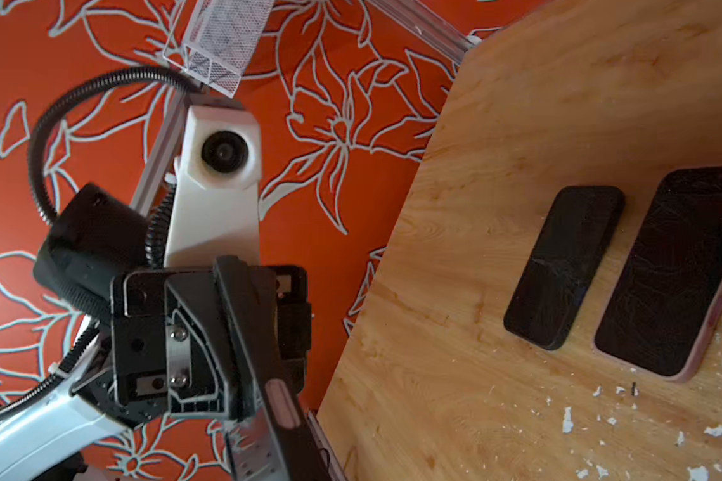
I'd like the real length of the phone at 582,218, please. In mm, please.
151
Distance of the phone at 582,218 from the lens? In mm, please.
401
